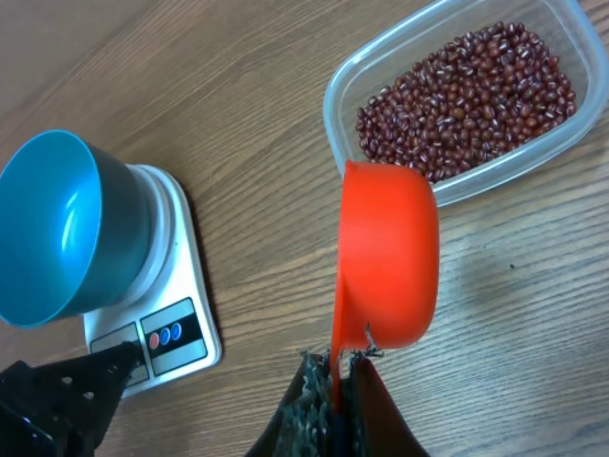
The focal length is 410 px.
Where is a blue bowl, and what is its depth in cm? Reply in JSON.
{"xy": [67, 224], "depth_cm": 41.3}
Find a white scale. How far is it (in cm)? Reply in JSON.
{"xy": [161, 317], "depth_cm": 37.6}
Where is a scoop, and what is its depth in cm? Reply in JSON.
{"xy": [386, 290], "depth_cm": 9.6}
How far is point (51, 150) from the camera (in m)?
0.369
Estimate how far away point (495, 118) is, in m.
0.255
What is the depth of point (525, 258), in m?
0.276
